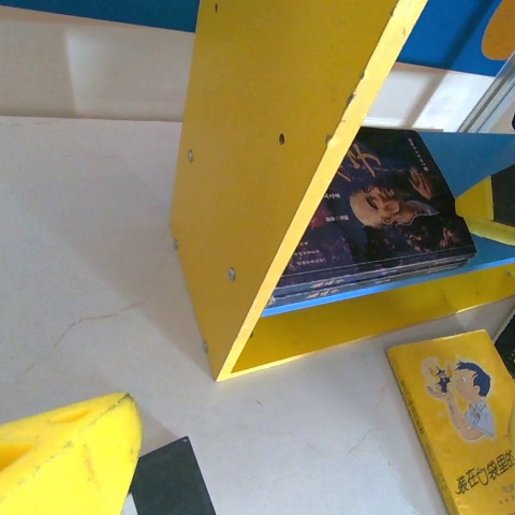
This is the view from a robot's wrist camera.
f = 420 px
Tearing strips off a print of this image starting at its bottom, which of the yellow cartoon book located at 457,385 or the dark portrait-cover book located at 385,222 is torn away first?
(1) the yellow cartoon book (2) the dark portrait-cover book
(1) the yellow cartoon book
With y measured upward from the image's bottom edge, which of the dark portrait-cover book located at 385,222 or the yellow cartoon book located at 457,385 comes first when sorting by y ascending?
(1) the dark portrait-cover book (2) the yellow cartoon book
(2) the yellow cartoon book
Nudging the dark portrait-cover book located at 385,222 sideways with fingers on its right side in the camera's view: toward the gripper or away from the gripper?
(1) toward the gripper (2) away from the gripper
(1) toward the gripper
